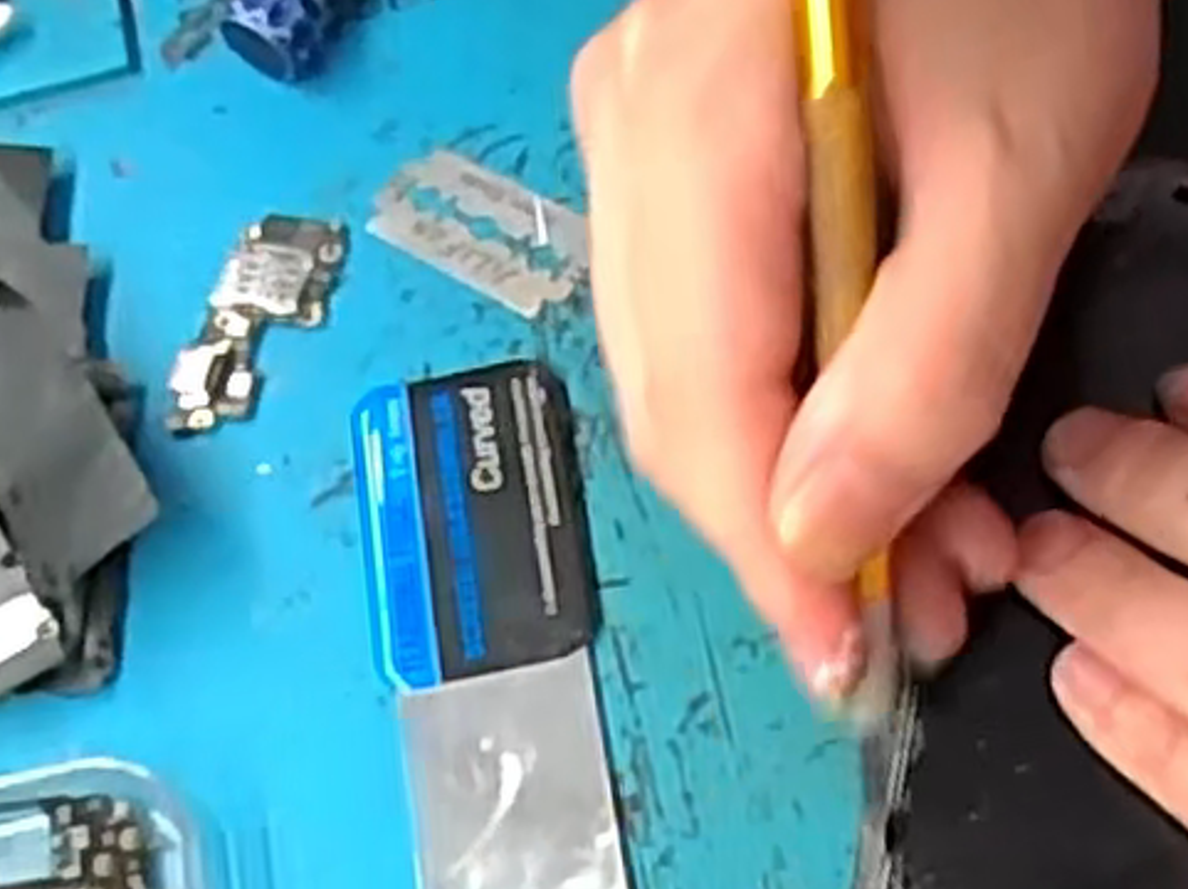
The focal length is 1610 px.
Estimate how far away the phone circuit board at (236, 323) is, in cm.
28.3
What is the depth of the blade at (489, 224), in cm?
29.3
